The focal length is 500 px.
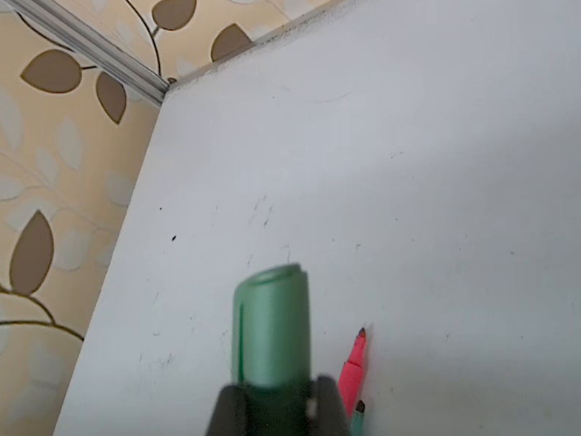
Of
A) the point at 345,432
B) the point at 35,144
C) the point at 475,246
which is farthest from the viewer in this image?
the point at 35,144

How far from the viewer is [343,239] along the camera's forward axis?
458 millimetres

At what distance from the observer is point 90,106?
0.806 metres

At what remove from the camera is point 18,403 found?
700 mm

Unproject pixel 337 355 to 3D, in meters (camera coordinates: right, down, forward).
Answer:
(0.037, 0.099, 0.421)

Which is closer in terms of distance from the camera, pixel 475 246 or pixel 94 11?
pixel 475 246

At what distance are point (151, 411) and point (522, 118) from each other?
1.452 ft

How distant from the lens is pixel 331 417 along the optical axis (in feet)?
0.290

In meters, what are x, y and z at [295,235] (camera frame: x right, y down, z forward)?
(0.005, 0.013, 0.502)

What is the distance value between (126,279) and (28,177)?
216 millimetres

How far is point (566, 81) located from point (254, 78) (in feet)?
1.313

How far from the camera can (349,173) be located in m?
0.482

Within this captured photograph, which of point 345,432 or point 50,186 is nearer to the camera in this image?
point 345,432

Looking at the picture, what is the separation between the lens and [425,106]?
45.1 cm

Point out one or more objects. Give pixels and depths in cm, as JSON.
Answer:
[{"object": "green cap", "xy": [270, 326], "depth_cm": 9.5}]

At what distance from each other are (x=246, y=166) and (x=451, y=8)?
281 mm

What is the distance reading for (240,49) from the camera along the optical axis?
0.762 meters

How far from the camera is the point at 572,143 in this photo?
352 millimetres
